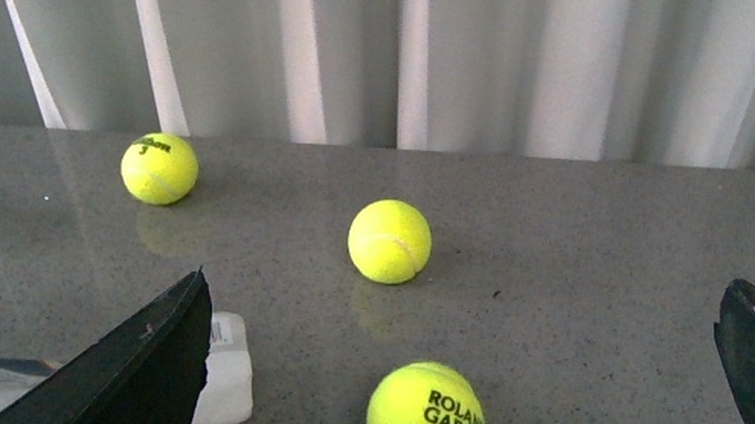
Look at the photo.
Along the gripper's pointing direction, the tennis ball at x=426, y=423 lies ahead of the fingertips by 13.6 cm.
On the wrist cam picture, the tennis ball at x=426, y=423 is away from where the fingers aim, vertically, by 22.0 cm down.
